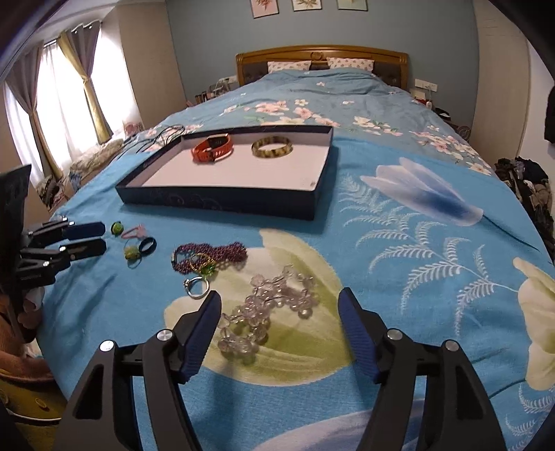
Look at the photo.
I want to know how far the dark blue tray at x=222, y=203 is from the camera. The dark blue tray at x=222, y=203 sits about 8.1 in away.
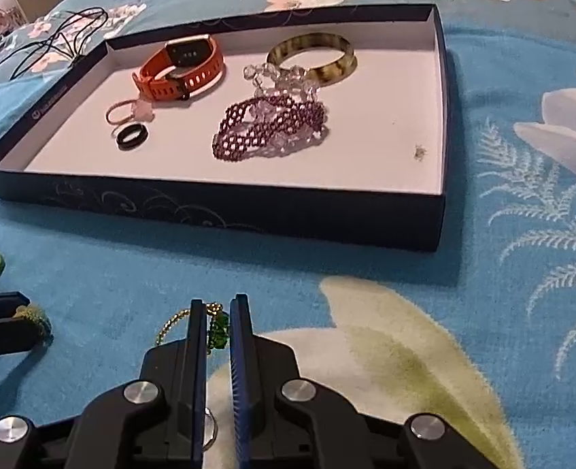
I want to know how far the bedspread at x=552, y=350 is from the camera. The bedspread at x=552, y=350 sits about 4.9 in away.
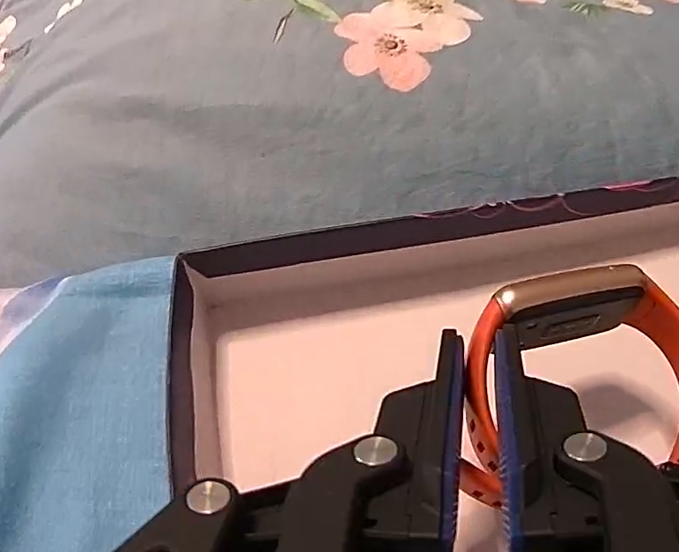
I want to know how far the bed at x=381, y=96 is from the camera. The bed at x=381, y=96 sits about 13.5 in away.
